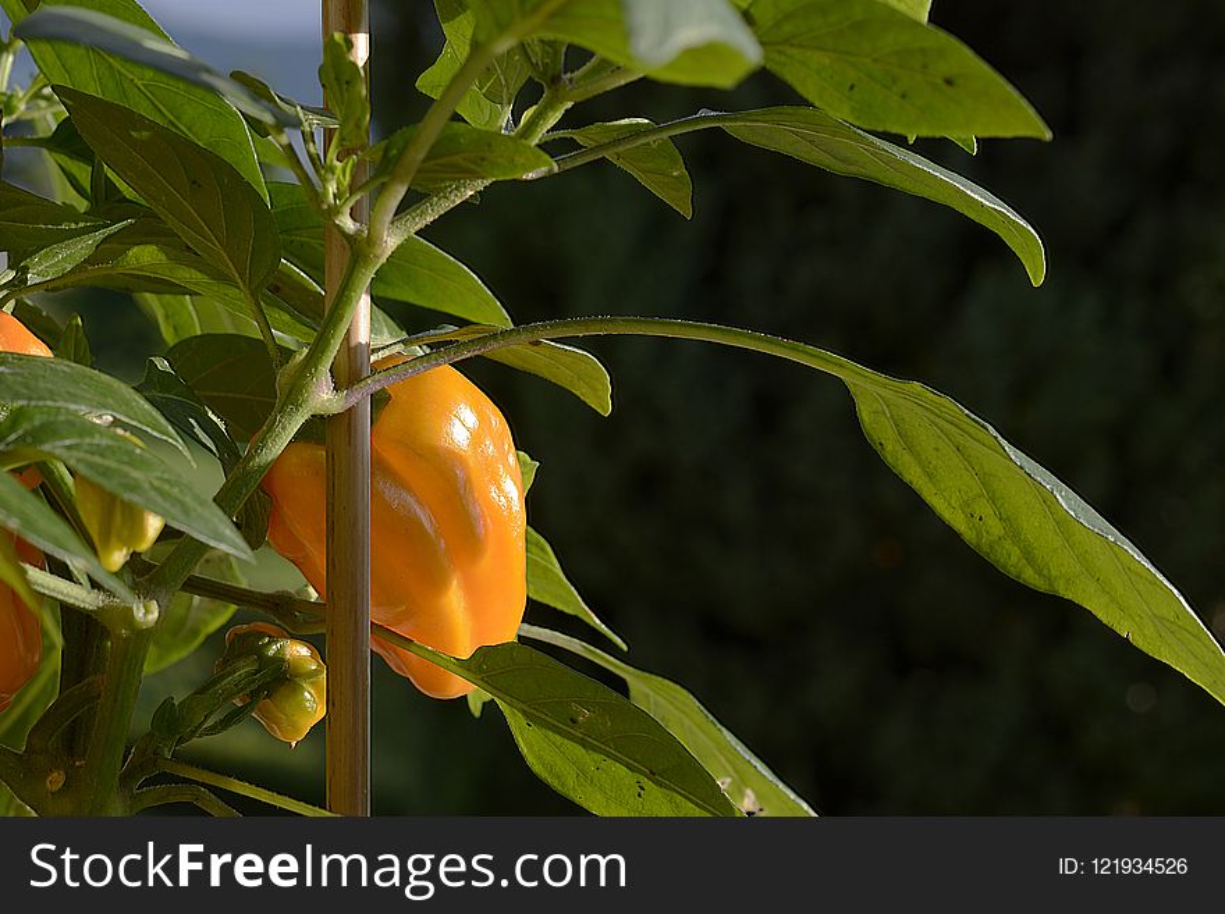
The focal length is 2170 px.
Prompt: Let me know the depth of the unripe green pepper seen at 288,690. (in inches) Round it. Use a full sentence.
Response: The unripe green pepper seen at 288,690 lies at roughly 13 inches from the camera.

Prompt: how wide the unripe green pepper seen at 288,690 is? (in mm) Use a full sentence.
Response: From the image, the width of the unripe green pepper seen at 288,690 is estimated at 14 millimeters.

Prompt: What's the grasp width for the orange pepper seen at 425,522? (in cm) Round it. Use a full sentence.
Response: The real-world width of the orange pepper seen at 425,522 is close to 4 centimeters.

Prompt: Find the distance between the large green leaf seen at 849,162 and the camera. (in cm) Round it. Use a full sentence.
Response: From the viewpoint of this photo, the large green leaf seen at 849,162 is 33 centimeters away.

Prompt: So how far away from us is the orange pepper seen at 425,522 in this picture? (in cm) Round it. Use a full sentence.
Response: Looking through the camera, the orange pepper seen at 425,522 is about 35 centimeters away.

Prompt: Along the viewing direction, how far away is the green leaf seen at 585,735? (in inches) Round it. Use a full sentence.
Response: Relative to the camera, the green leaf seen at 585,735 sits at a depth of 13 inches.

